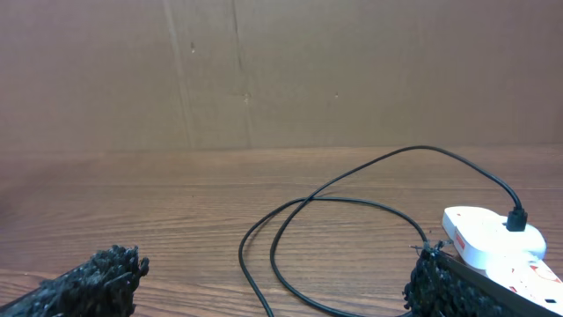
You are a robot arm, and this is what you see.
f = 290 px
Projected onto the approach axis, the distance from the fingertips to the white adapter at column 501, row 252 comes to 13.3 centimeters.
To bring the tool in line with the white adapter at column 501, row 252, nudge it right.
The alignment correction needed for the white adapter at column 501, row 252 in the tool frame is 20.8 centimeters right and 11.9 centimeters down.
